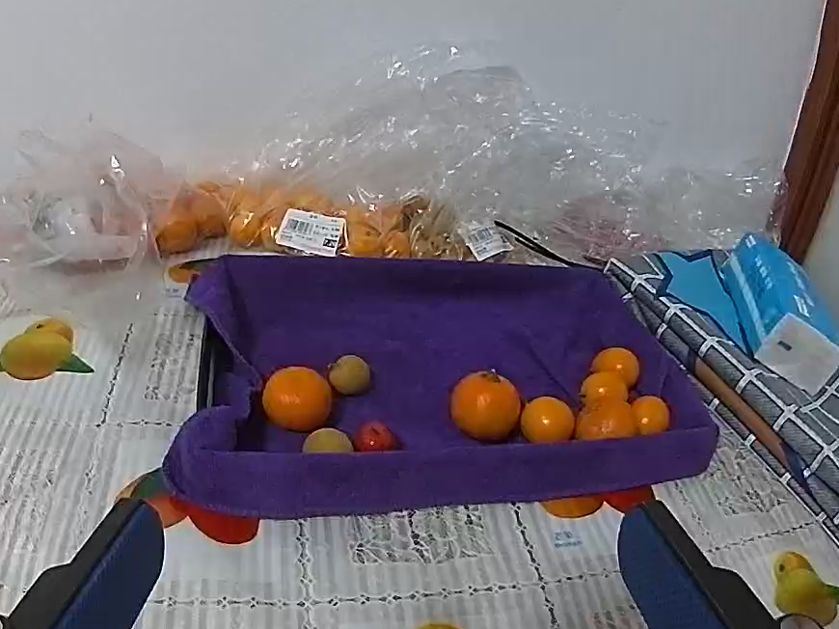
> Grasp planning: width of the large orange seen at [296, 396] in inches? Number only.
1.6
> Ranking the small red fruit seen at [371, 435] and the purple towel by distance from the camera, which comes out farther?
purple towel
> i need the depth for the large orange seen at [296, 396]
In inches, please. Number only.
13.5
